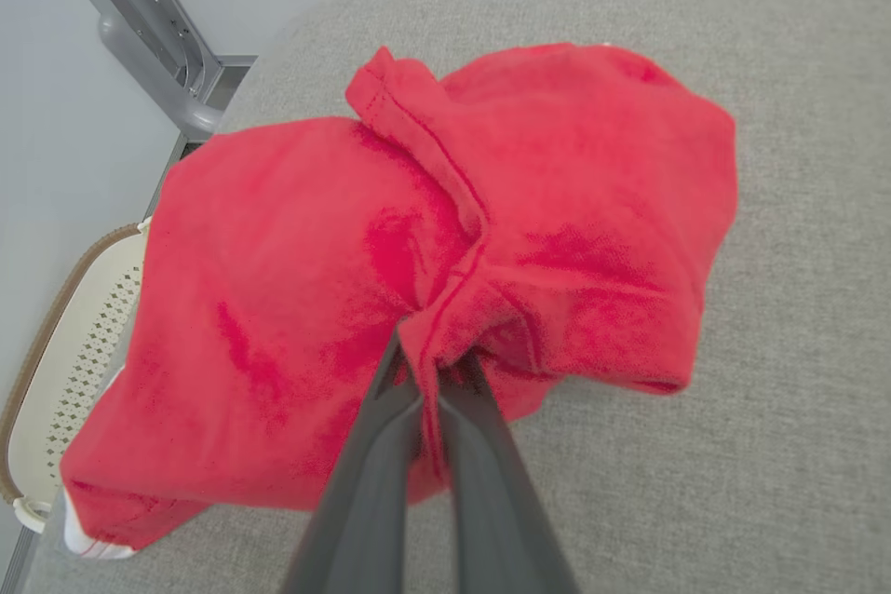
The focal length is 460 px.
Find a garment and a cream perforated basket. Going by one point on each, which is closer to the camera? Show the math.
Garment: at (501, 214), depth ≈ 10.7 cm
Cream perforated basket: at (66, 361), depth ≈ 49.4 cm
Compare the depths: 10.7 < 49.4
Closer to the camera: garment
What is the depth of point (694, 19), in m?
0.21
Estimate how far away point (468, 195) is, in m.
0.12
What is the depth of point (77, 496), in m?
0.15
